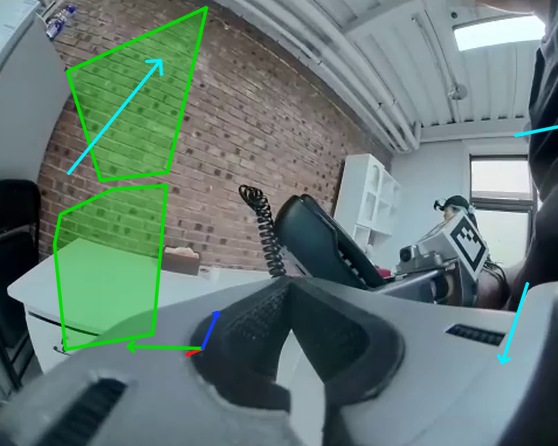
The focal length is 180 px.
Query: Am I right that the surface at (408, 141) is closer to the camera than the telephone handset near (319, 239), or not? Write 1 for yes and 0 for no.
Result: 0
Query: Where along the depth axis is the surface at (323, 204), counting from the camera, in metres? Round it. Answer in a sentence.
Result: Its depth is about 1.6 m.
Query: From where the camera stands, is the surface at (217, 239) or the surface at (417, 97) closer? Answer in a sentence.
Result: The surface at (217, 239) is nearer.
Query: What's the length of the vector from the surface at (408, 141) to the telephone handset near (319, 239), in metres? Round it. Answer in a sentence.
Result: It's about 2.7 m.
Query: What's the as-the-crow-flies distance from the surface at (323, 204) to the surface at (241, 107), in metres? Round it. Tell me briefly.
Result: roughly 1.1 m
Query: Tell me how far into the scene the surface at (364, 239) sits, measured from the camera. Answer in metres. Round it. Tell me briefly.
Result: Around 1.6 m.
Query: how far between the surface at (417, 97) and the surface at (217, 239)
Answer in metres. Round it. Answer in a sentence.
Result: The distance is about 2.7 m.
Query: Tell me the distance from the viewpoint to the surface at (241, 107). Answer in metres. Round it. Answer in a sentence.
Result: The camera is 1.0 m from the surface at (241, 107).
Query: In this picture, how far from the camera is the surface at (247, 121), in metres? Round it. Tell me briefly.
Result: 1.1 m, roughly.
